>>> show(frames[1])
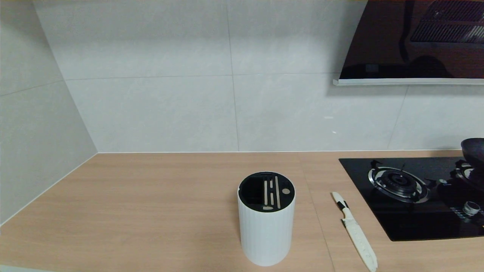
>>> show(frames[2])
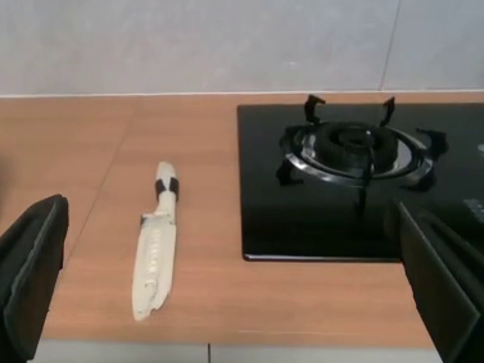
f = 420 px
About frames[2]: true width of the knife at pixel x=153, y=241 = 3.8 cm
